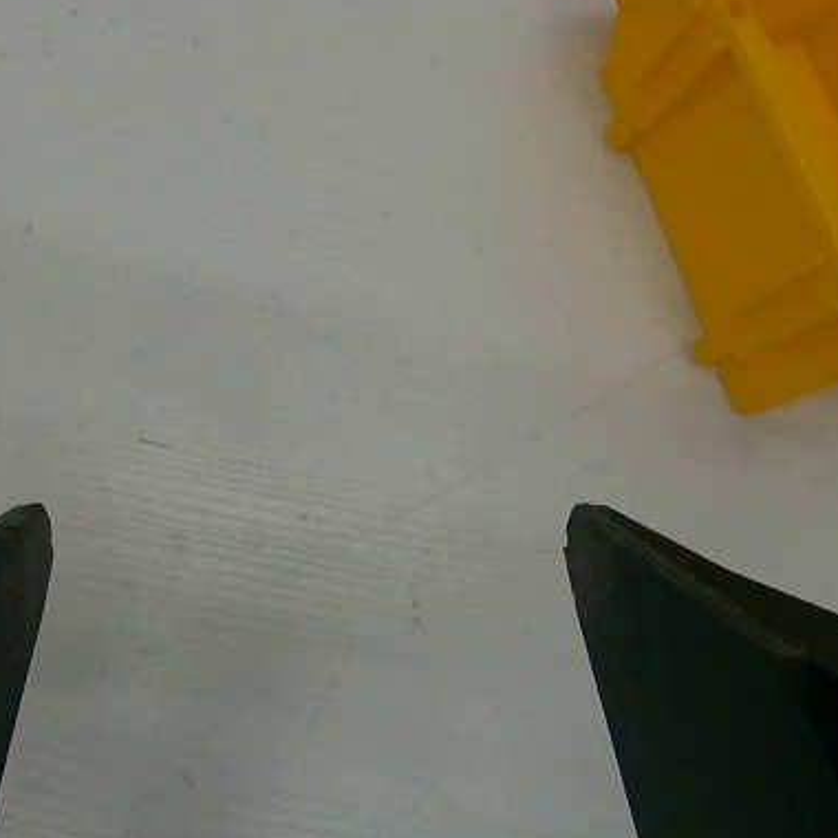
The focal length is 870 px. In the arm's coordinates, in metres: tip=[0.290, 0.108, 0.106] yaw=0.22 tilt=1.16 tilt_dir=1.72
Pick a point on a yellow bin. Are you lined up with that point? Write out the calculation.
Yellow bin: pixel (779, 124)
Where the gripper would land, going straight down: (253, 568)
Gap right in the picture: about 0.138 m
Gap up in the picture: about 0.119 m
Picture right, in the arm's axes = (cos(yaw), sin(yaw)) = (cos(0.22), sin(0.22)) = (0.976, 0.218)
Picture up, in the arm's axes = (-sin(yaw), cos(yaw)) = (-0.218, 0.976)
Move = gap right * picture right + gap up * picture up = 0.138 * (0.976, 0.218) + 0.119 * (-0.218, 0.976) = (0.109, 0.146) m
Target = tip + move = (0.290, 0.108) + (0.109, 0.146) = (0.399, 0.254) m
Length of the move = sqrt(0.109^2 + 0.146^2) = 0.182 m
Lined up (within 0.02 m)? 0.182 >= 0.02, so no
